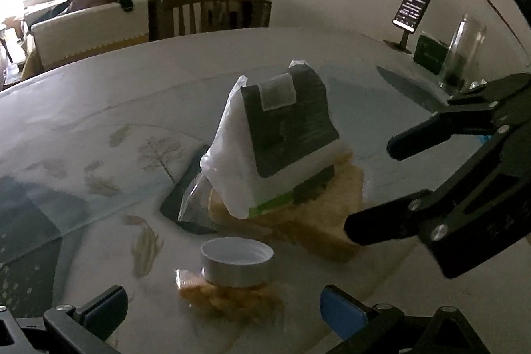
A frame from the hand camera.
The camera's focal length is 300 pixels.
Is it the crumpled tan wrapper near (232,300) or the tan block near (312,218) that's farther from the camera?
The tan block
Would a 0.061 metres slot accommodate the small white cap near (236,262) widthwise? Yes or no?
Yes
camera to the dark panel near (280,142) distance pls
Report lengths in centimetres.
15.2 centimetres
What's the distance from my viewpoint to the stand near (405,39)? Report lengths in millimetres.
563 millimetres
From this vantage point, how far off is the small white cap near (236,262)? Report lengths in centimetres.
15.1 centimetres
